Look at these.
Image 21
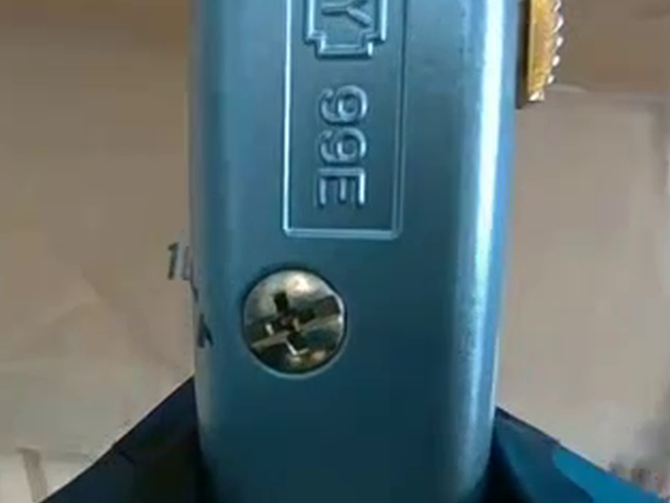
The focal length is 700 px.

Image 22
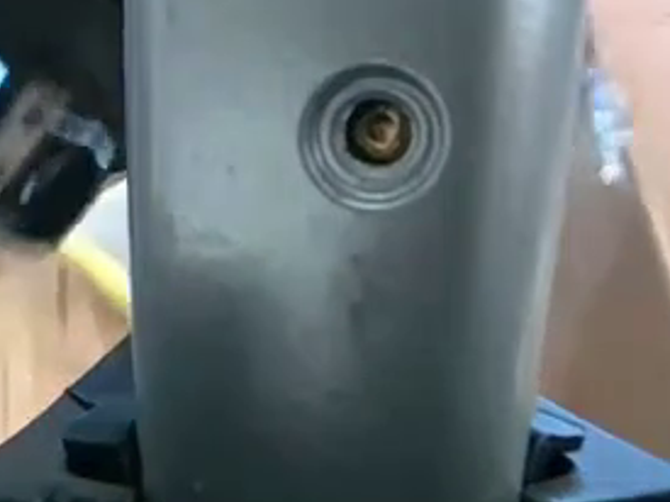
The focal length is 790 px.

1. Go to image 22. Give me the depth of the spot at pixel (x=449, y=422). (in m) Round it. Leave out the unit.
0.06
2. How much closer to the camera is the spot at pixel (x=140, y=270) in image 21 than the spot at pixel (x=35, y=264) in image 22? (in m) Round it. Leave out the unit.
0.35
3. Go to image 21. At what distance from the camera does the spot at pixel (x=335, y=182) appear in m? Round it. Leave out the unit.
0.07
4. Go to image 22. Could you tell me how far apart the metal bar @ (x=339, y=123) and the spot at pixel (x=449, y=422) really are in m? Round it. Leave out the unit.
0.02
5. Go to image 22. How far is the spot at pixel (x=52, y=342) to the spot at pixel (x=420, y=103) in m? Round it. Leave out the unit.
0.50
